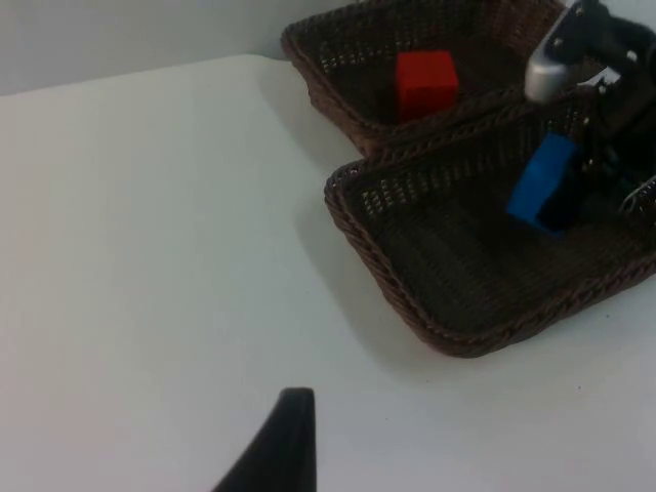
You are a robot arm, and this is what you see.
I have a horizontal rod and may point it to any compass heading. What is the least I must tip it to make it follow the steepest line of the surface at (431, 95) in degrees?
89
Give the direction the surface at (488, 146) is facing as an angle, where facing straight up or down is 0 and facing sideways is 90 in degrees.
72
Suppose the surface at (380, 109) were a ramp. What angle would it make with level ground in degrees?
2
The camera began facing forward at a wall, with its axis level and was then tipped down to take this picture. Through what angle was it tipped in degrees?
51
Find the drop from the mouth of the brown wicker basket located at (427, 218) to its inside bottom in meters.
0.049
